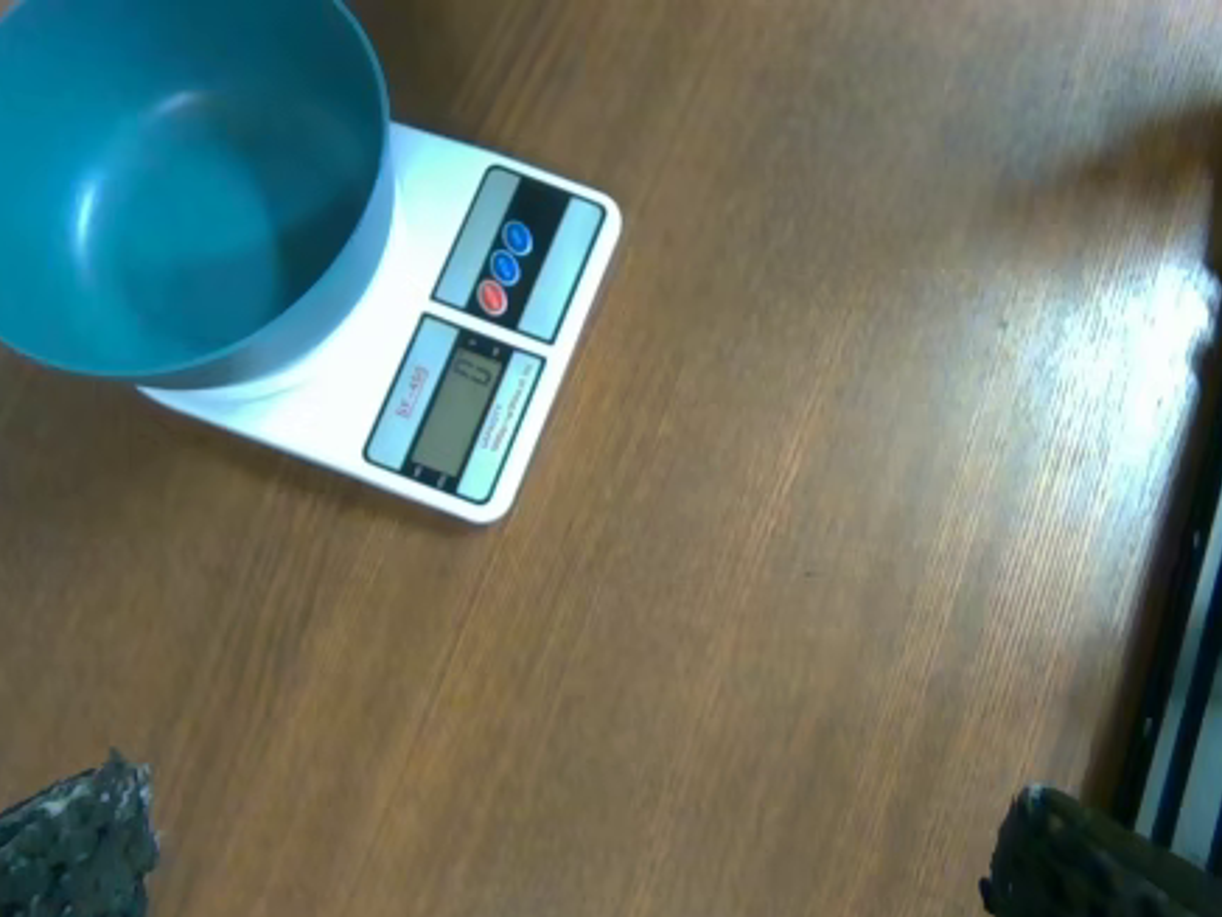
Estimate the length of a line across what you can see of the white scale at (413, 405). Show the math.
True span ≈ 15.1 cm
Edges: (324, 464), (447, 142)
Span in the image = sqrt((447 - 324)^2 + (464 - 142)^2) = 345 px
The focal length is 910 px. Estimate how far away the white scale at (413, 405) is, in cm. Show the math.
Depth = focal length * true span / span in the image = 910 * 15.1 / 345 = 39.8 cm
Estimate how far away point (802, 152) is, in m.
0.410
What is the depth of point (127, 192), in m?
0.380
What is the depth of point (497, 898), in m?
0.351
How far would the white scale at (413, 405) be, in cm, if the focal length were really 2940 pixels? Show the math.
Depth = focal length * true span / span in the image = 2940 * 15.1 / 345 = 128.7 cm
